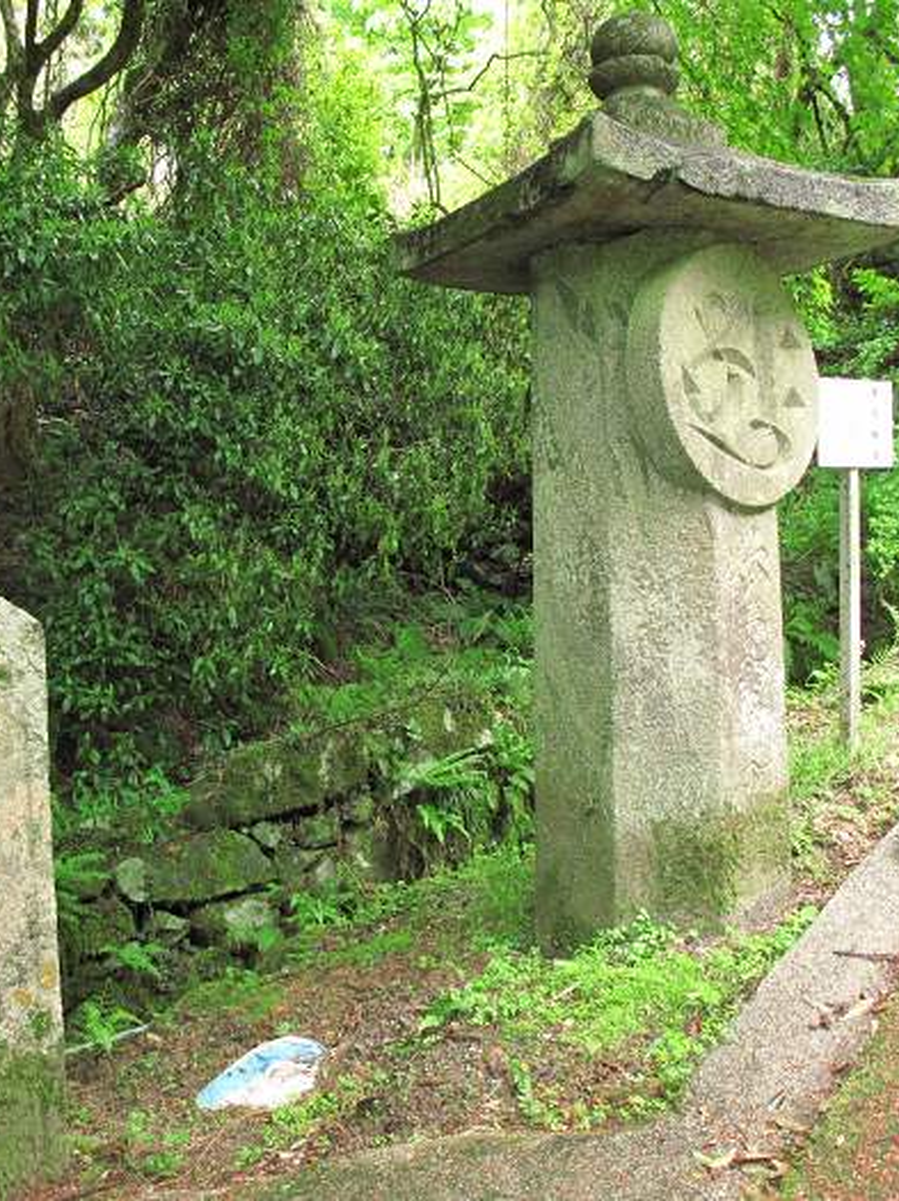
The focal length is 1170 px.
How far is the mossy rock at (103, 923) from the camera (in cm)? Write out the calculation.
Endpoints: (72, 928), (136, 928)
Physical span ≈ 30.8 cm
Span in pixels = 136 − 72 = 64 px
Distance from the camera = focal length × physical span ÷ span in pixels = 1170 × 30.8 ÷ 64 = 563.1 cm
